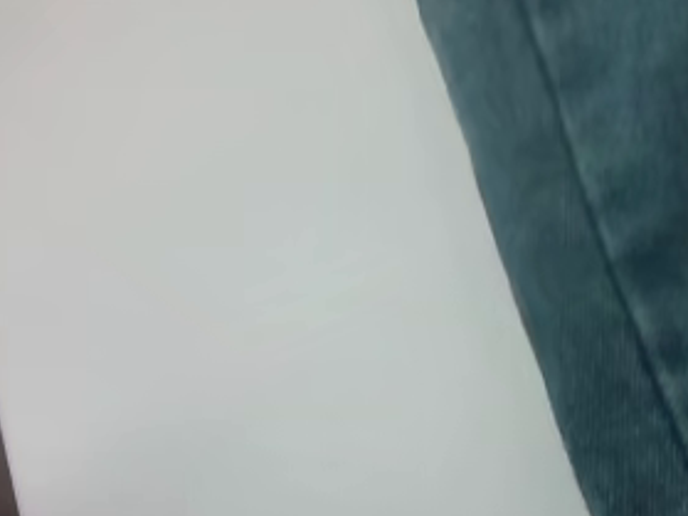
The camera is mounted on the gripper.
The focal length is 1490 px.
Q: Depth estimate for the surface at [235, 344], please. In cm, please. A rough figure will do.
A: 30 cm
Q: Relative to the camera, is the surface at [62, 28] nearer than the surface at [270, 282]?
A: no
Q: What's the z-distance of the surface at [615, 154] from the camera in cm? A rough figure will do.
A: 28 cm
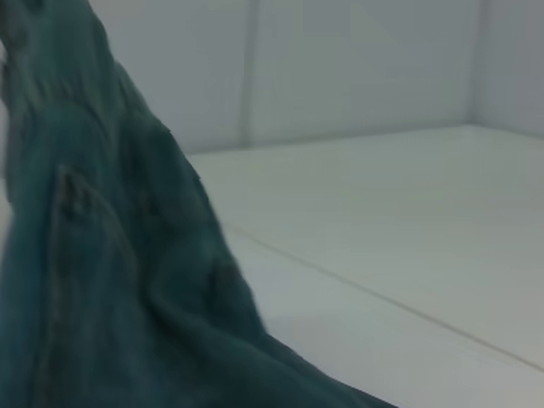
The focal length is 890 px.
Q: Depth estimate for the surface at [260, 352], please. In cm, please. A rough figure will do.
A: 43 cm
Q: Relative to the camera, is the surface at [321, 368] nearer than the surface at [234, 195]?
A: yes
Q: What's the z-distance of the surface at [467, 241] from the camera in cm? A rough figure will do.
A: 71 cm
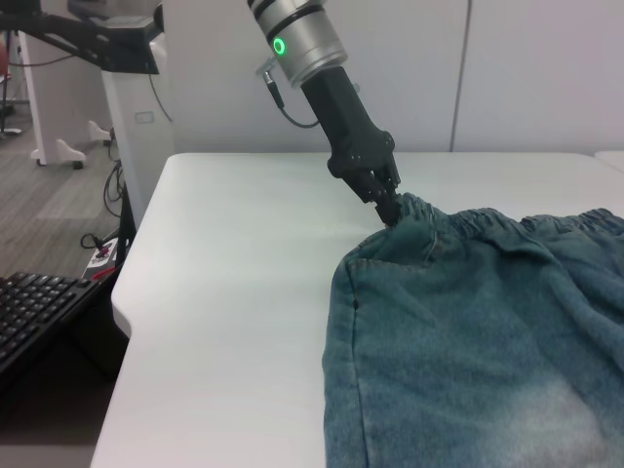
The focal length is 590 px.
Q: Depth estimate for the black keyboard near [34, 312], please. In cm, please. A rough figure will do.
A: 77 cm
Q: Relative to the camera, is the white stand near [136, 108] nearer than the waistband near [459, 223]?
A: no
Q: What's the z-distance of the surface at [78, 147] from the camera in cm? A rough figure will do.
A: 324 cm
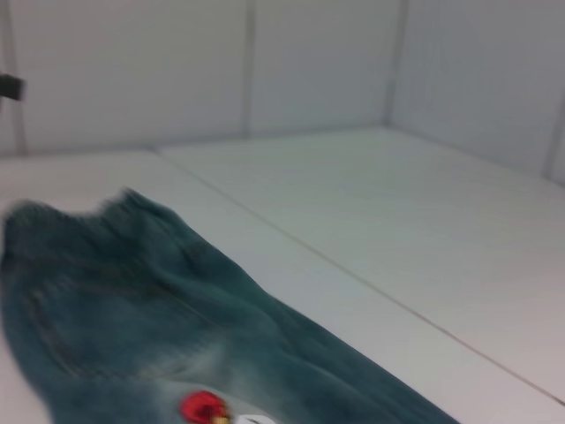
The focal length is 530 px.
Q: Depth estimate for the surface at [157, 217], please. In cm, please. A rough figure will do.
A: 54 cm
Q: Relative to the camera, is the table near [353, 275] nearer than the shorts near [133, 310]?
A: no
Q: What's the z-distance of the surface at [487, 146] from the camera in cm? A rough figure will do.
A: 104 cm
